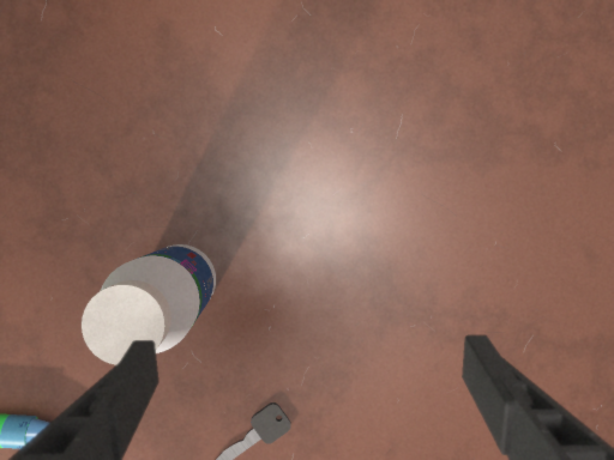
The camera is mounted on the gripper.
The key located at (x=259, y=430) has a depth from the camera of 324 millimetres.
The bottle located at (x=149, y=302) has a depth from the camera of 199 millimetres.
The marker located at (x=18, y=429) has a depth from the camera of 302 millimetres.
